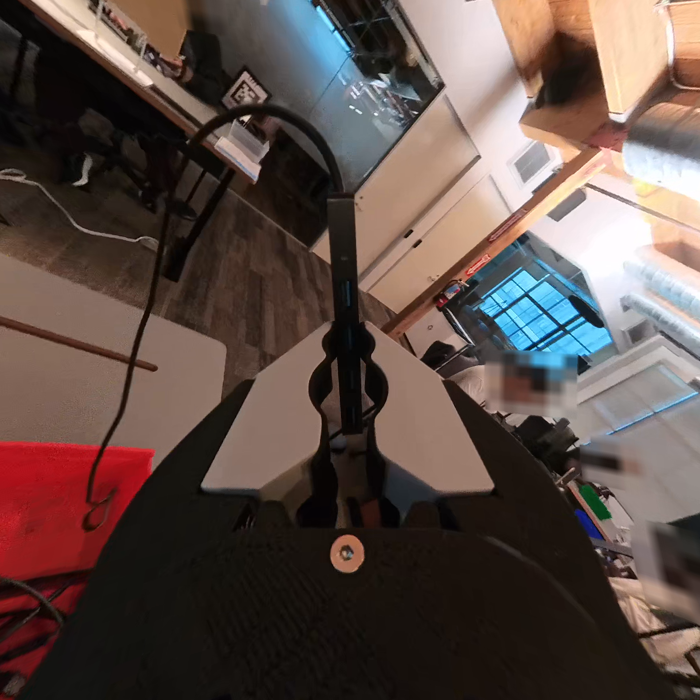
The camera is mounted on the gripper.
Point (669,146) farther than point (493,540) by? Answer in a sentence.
Relative to the camera, point (669,146) is deeper than point (493,540) by 1.73m.

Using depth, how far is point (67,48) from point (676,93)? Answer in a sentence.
The direct distance between point (67,48) and point (676,93) works out to 4.08m.

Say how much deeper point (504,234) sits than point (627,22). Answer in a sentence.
Relative to the camera, point (504,234) is deeper than point (627,22) by 1.05m.

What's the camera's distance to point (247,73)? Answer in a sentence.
Relative to the camera, point (247,73) sits at a depth of 2.04m.

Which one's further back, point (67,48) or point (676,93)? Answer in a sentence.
In terms of distance to the camera, between point (67,48) and point (676,93) the larger belongs to point (676,93).

